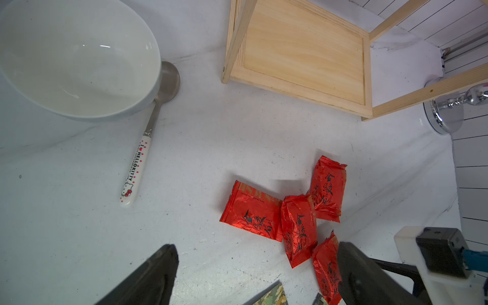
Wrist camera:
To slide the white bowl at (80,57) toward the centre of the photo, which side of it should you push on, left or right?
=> Left.
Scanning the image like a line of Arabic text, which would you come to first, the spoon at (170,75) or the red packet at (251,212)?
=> The red packet.
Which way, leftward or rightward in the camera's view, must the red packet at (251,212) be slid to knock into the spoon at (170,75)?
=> Leftward.
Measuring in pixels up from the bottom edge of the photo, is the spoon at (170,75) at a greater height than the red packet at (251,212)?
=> Yes.
